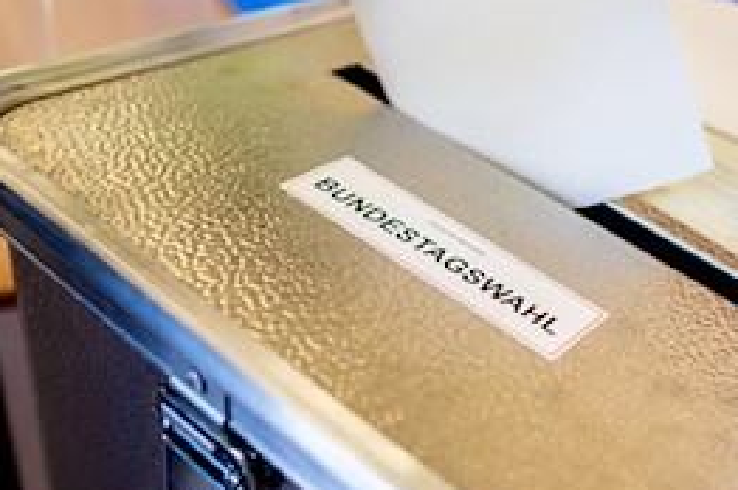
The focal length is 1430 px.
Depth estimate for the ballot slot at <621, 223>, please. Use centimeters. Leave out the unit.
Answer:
71.5
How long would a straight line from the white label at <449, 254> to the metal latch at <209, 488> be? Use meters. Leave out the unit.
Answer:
0.145
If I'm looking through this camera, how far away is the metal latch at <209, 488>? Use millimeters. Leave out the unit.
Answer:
606
